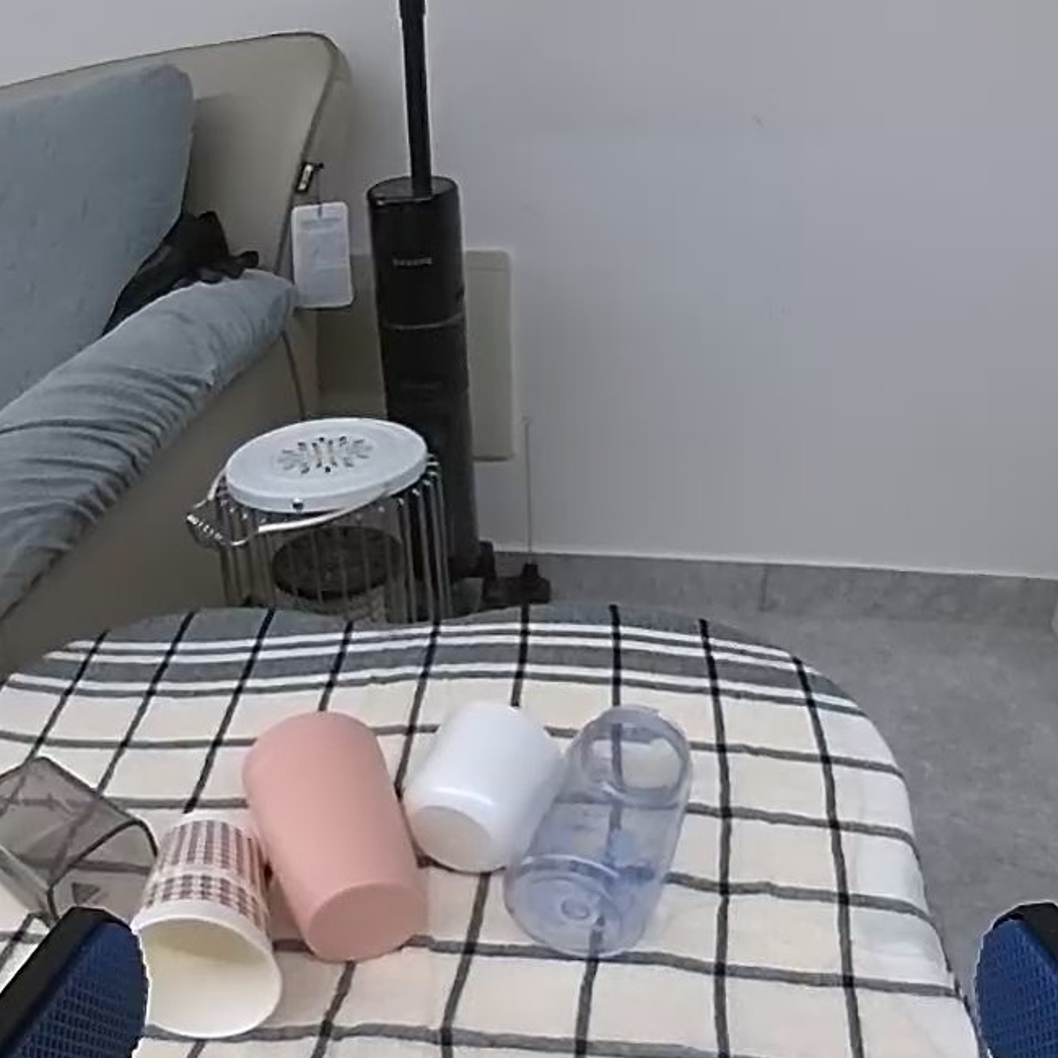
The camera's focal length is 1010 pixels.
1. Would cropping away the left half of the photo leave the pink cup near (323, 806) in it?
no
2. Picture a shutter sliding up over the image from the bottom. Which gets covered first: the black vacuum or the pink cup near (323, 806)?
the pink cup
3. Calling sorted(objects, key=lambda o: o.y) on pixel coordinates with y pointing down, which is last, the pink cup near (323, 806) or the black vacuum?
the pink cup
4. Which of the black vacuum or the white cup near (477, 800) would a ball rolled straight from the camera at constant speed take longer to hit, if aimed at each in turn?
the black vacuum
